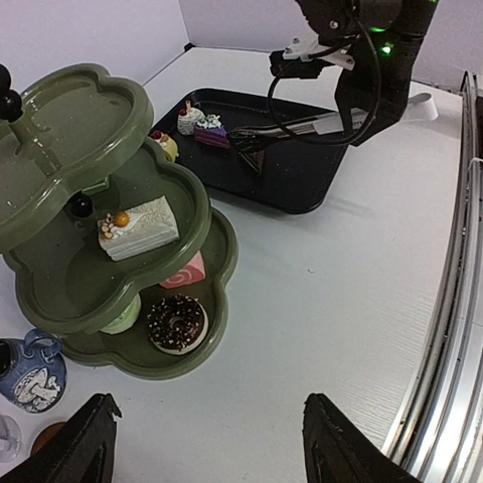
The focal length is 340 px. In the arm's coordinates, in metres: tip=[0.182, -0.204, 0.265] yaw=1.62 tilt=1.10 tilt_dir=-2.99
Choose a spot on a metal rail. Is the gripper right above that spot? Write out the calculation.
Metal rail: pixel (473, 303)
Spot straight below the gripper: (261, 444)
Error right in the picture ~ 0.266 m
Error up in the picture ~ 0.117 m
Picture right, in the arm's axes = (cos(yaw), sin(yaw)) = (cos(1.62), sin(1.62)) = (-0.049, 0.999)
Picture up, in the arm's axes = (-sin(yaw), cos(yaw)) = (-0.999, -0.049)
Move = error right * picture right + error up * picture up = 0.266 * (-0.049, 0.999) + 0.117 * (-0.999, -0.049) = (-0.130, 0.260) m
New position = tip + move = (0.182, -0.204) + (-0.130, 0.260) = (0.052, 0.056) m
Distance to move = sqrt((-0.130)**2 + 0.260**2) = 0.291 m
Lined up (within 0.02 m)? 0.291 >= 0.02, so no
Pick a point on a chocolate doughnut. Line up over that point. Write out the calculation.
Chocolate doughnut: pixel (176, 322)
Spot straight below the gripper: (261, 444)
Error right in the picture ~ -0.087 m
Error up in the picture ~ 0.136 m
Picture right, in the arm's axes = (cos(yaw), sin(yaw)) = (cos(1.62), sin(1.62)) = (-0.049, 0.999)
Picture up, in the arm's axes = (-sin(yaw), cos(yaw)) = (-0.999, -0.049)
Move = error right * picture right + error up * picture up = -0.087 * (-0.049, 0.999) + 0.136 * (-0.999, -0.049) = (-0.132, -0.094) m
New position = tip + move = (0.182, -0.204) + (-0.132, -0.094) = (0.050, -0.298) m
Distance to move = sqrt((-0.132)**2 + (-0.094)**2) = 0.162 m
Already lined up (within 0.02 m)? 0.162 >= 0.02, so no
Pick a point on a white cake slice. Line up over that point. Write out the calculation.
White cake slice: pixel (139, 227)
Spot straight below the gripper: (261, 444)
Error right in the picture ~ -0.082 m
Error up in the picture ~ 0.162 m
Picture right, in the arm's axes = (cos(yaw), sin(yaw)) = (cos(1.62), sin(1.62)) = (-0.049, 0.999)
Picture up, in the arm's axes = (-sin(yaw), cos(yaw)) = (-0.999, -0.049)
Move = error right * picture right + error up * picture up = -0.082 * (-0.049, 0.999) + 0.162 * (-0.999, -0.049) = (-0.158, -0.090) m
New position = tip + move = (0.182, -0.204) + (-0.158, -0.090) = (0.024, -0.294) m
Distance to move = sqrt((-0.158)**2 + (-0.090)**2) = 0.182 m
Already lined up (within 0.02 m)? 0.182 >= 0.02, so no
